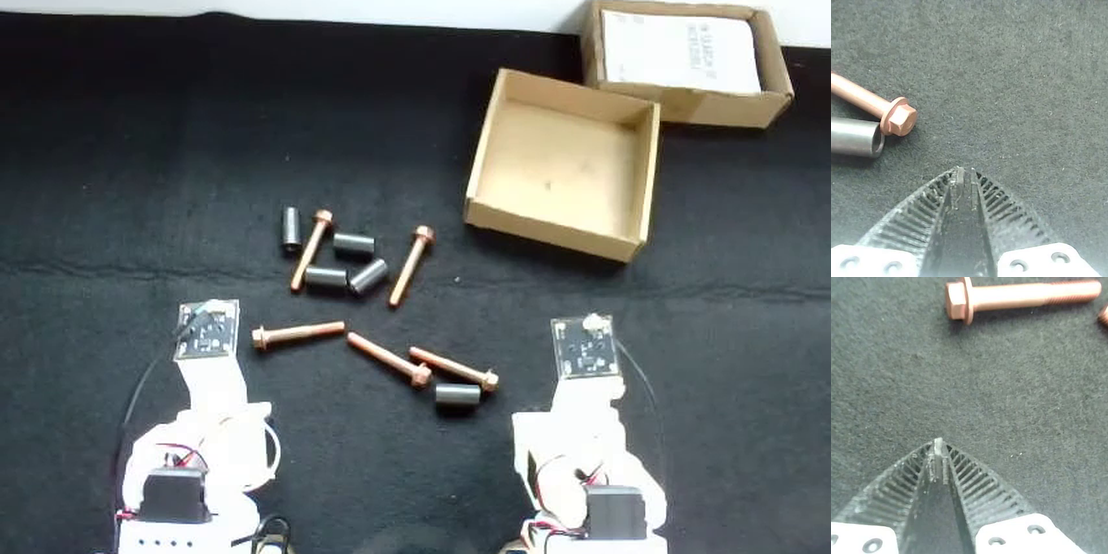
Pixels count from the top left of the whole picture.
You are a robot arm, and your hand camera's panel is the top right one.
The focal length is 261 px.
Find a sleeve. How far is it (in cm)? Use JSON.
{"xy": [841, 135], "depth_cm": 13.8}
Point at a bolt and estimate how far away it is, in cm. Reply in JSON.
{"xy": [853, 95], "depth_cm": 14.6}
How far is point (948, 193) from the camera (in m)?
0.11
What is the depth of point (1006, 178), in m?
0.15
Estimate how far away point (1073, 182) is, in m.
0.15
